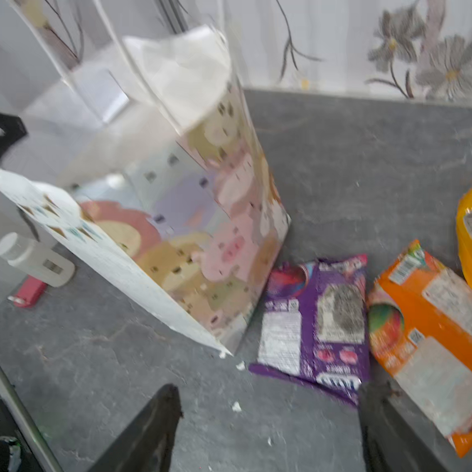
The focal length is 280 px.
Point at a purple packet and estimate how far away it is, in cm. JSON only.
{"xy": [314, 331], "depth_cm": 30.8}
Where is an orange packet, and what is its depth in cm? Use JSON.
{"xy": [467, 359], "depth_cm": 26.2}
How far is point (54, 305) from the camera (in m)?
0.493
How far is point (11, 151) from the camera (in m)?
0.235
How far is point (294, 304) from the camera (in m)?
0.330
